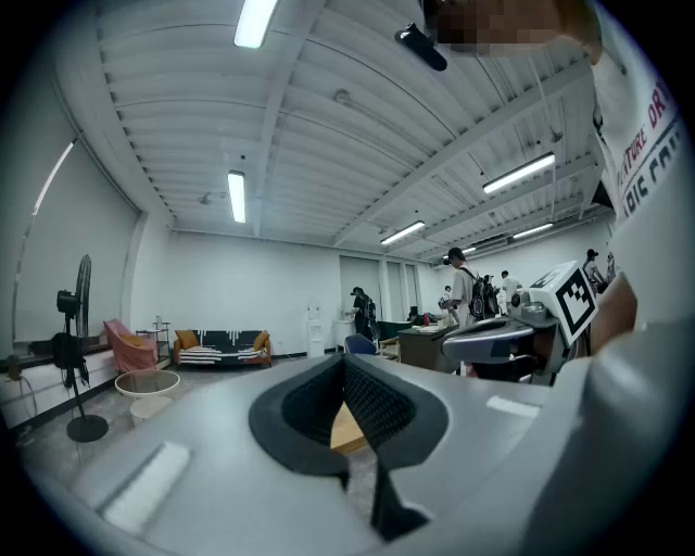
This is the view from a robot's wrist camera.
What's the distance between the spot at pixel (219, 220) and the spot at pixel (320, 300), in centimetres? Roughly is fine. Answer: 298 centimetres
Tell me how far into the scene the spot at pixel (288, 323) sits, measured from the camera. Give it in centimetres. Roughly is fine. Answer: 358 centimetres
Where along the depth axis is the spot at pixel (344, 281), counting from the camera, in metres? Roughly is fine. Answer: 4.65 metres
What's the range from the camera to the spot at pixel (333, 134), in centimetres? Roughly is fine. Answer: 149 centimetres
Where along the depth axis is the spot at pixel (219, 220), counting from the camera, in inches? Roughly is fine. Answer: 115 inches
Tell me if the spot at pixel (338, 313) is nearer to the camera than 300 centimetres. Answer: nope
